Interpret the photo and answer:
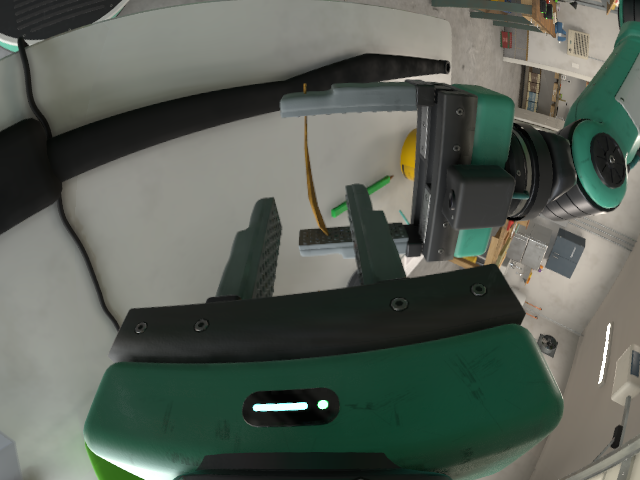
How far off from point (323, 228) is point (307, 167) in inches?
2.00

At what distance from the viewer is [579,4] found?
2.37m

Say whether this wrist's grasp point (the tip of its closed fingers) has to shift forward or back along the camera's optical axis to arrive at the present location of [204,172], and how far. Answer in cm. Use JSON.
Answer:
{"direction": "forward", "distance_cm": 12.7}

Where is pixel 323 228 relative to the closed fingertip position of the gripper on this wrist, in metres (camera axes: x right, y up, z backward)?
(0.006, -0.010, -0.039)

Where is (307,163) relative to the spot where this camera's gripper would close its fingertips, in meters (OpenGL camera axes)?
(-0.003, 0.023, 0.001)

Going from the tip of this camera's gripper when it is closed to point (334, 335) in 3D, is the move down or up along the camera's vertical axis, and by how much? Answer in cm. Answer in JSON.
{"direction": "down", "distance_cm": 3.9}

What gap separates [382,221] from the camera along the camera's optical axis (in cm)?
12.3

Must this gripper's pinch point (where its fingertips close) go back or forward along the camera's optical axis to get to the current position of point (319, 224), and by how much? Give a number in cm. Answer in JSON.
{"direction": "forward", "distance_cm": 3.0}

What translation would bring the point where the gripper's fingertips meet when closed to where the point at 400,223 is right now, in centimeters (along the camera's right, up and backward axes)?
(6.2, -0.5, -5.7)

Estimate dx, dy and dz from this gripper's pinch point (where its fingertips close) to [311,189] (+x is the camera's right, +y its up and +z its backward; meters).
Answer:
(-0.001, 0.011, -0.010)

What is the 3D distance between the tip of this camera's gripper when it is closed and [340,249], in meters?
0.05

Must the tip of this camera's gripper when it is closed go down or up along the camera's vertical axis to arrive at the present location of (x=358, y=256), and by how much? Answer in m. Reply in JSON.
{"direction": "down", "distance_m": 0.023}

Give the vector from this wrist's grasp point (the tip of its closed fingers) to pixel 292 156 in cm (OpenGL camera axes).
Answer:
(-2.9, 8.3, -20.3)

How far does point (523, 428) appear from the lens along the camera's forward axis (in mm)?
41

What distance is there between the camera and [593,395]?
271.1cm

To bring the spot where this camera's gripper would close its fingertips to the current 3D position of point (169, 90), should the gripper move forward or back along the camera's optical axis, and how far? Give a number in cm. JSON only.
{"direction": "forward", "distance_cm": 6.7}

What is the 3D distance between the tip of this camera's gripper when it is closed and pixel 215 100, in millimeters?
160

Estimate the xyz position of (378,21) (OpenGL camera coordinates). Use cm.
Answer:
(8.6, 32.1, -37.5)
